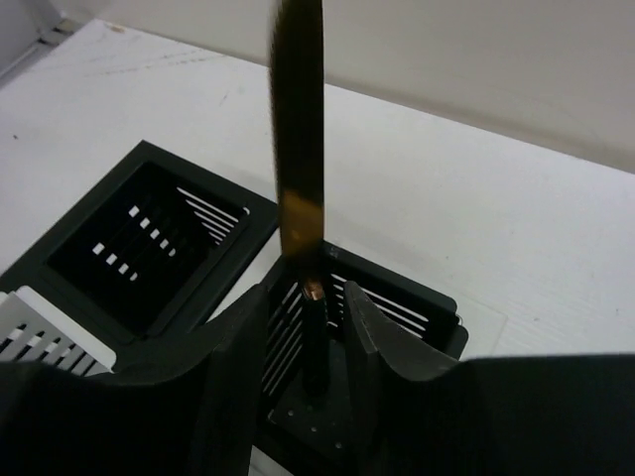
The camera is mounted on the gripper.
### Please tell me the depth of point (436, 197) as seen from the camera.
33.7 cm.

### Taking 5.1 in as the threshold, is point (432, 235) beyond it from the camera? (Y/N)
Y.

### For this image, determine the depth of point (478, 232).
Looks like 31.6 cm.

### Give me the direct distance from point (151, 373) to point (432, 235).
The distance is about 28.0 cm.

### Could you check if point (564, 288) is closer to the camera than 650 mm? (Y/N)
Y.

